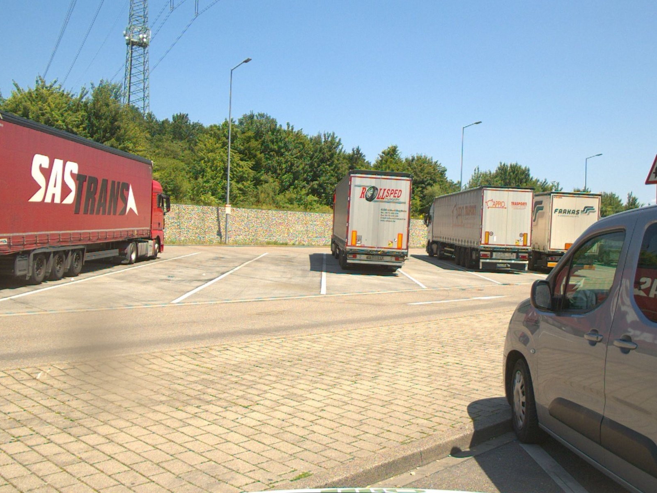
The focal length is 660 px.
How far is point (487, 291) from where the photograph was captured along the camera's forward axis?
21069 mm

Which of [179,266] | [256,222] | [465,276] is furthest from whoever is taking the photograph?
[256,222]

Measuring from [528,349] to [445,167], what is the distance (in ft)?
229

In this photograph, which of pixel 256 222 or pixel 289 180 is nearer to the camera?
pixel 256 222

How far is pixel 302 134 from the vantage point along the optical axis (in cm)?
6094

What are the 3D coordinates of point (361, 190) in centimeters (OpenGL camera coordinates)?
(134, 212, -2658)

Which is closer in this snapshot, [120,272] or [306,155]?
[120,272]

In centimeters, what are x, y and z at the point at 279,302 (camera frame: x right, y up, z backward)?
(-121, -130, -1625)

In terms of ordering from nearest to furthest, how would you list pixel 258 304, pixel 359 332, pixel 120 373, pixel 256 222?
pixel 120 373 → pixel 359 332 → pixel 258 304 → pixel 256 222

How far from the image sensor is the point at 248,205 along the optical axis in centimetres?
5220

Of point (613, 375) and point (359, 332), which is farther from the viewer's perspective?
point (359, 332)

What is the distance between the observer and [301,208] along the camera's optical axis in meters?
57.6

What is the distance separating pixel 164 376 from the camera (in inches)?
261

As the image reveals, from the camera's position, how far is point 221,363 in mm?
7377

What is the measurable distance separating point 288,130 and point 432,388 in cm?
5403

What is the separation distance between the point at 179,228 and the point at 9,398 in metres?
41.2

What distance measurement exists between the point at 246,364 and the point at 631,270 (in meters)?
4.58

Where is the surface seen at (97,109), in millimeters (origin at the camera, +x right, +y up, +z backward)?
(-15261, 8602, -43962)

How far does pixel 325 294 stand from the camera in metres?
19.1

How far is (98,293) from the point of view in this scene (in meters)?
16.5

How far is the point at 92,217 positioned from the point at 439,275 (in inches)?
555

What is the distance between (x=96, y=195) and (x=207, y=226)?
26154mm

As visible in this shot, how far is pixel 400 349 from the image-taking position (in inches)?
339
